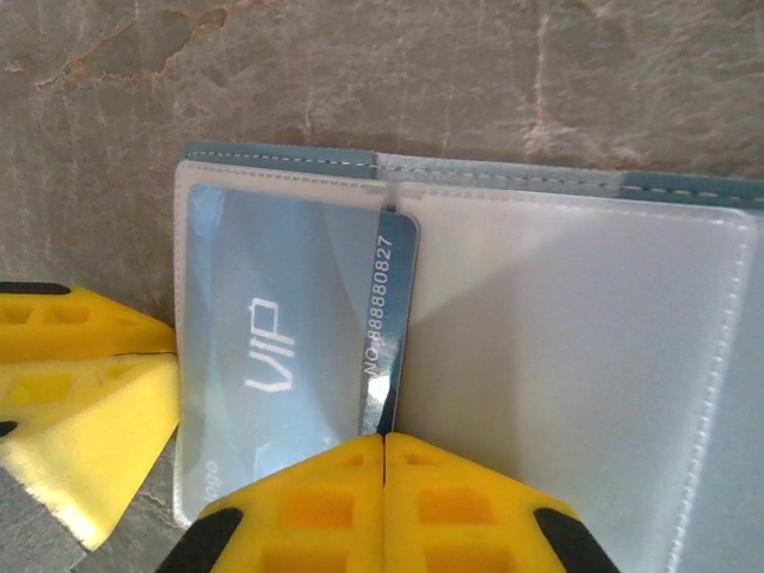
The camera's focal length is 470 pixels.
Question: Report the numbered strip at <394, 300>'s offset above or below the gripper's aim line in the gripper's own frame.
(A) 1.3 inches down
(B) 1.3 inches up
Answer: (B) 1.3 inches up

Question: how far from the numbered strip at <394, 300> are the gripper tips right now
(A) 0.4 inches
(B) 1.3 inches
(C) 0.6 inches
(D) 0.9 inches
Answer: (B) 1.3 inches

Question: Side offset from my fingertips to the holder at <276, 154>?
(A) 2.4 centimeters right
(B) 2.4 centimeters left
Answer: (B) 2.4 centimeters left

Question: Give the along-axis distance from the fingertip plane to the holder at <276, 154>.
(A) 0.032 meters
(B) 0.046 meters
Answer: (A) 0.032 meters

